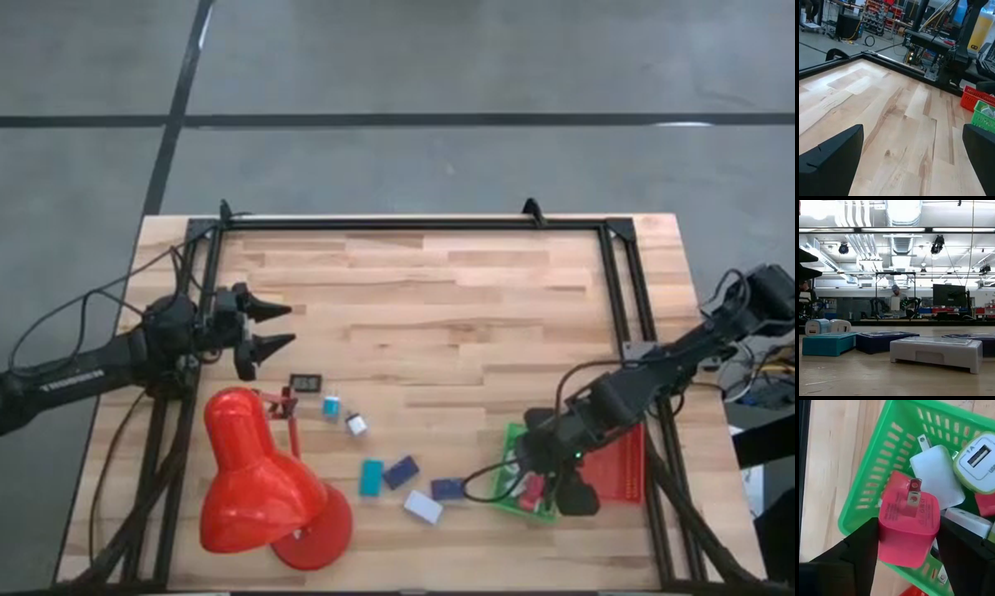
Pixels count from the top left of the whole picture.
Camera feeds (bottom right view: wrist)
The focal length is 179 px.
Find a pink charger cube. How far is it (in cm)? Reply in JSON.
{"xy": [908, 522], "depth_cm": 9.5}
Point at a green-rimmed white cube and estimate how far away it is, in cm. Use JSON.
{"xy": [988, 457], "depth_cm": 10.8}
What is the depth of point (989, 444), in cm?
10.6
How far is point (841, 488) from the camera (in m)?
0.210
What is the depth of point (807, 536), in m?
0.237
